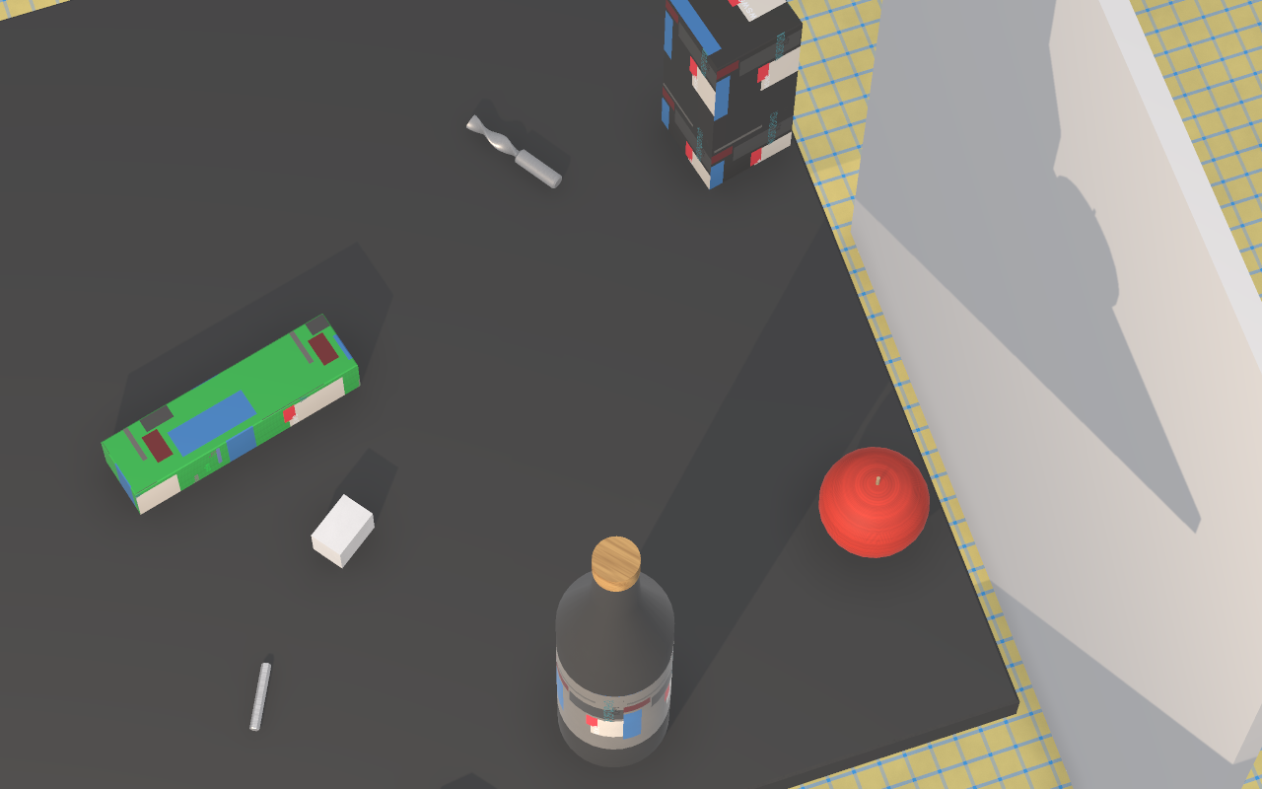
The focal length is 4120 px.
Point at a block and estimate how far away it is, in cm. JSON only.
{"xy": [342, 531], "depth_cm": 281.9}
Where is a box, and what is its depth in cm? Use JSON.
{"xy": [730, 82], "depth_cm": 280.7}
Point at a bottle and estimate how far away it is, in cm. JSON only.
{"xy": [614, 659], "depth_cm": 259.9}
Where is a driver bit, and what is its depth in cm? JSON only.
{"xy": [260, 696], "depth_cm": 279.4}
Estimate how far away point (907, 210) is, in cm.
363.8
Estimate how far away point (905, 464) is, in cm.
280.5
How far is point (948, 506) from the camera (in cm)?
380.3
